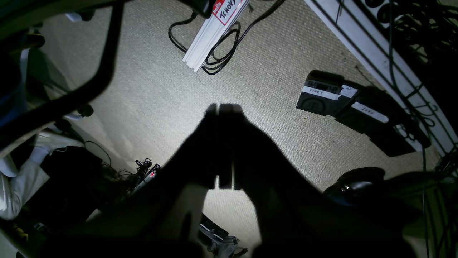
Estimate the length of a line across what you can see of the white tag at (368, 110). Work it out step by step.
Physical span ≈ 10.9 cm
Endpoints: (353, 103), (388, 121)
Span in pixels = √((388 - 353)² + (121 - 103)²) = 39 px
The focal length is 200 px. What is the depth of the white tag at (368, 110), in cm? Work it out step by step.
Distance from the camera = focal length × physical span / span in pixels = 200 × 10.9 / 39 = 55.9 cm
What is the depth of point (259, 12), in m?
0.547
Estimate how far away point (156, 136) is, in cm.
106.9
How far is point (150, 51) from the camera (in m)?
0.748
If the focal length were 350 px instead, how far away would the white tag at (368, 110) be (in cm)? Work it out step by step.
Distance from the camera = focal length × physical span / span in pixels = 350 × 10.9 / 39 = 97.8 cm
